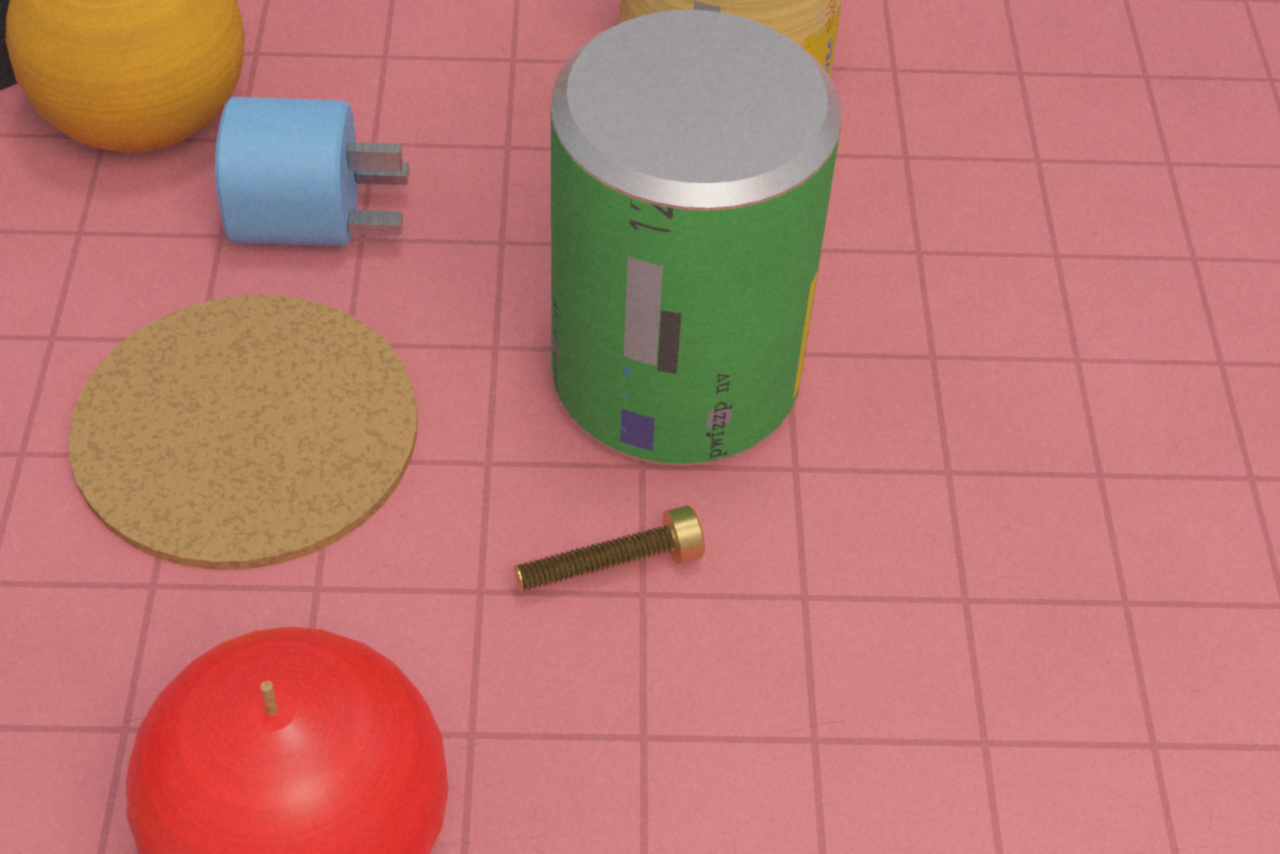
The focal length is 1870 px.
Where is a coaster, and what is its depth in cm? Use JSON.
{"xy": [243, 432], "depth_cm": 53.3}
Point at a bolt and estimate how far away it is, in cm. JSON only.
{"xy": [622, 550], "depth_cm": 50.4}
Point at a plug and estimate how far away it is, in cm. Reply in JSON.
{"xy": [300, 173], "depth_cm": 55.4}
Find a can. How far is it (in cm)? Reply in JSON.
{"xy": [686, 231], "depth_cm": 45.8}
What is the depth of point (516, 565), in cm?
49.9
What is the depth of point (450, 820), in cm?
46.3
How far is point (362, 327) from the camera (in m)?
0.559
